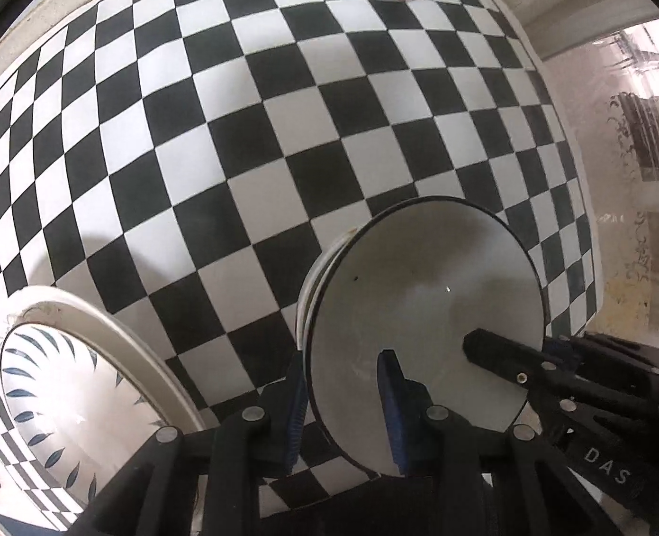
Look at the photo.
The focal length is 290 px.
nearer to lens (the point at (228, 300) / the point at (196, 449)): The point at (196, 449).
checkered table position in the image: (245, 125)
the point at (194, 351) distance from viewpoint: 17.6 cm.
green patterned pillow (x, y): Not found.
